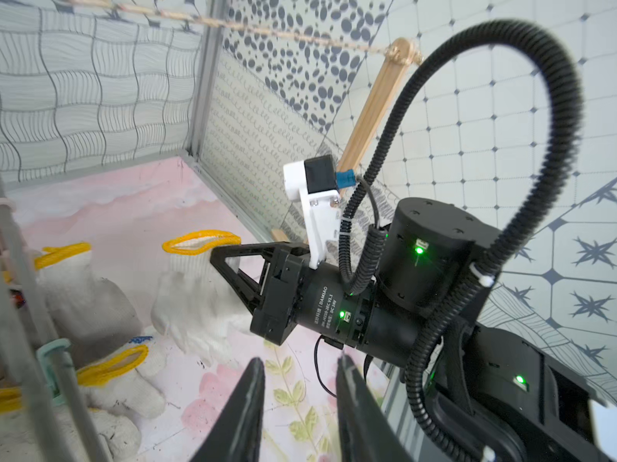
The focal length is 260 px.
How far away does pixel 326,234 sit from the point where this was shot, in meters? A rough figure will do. About 0.23 m from the camera.
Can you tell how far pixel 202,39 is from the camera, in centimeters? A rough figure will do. 56 cm.
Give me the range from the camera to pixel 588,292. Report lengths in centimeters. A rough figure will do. 37 cm or so.
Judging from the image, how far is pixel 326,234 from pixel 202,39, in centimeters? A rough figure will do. Roughly 57 cm in a straight line.
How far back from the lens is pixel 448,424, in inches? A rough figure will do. Somewhere near 6 in.
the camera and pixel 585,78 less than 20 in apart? Yes
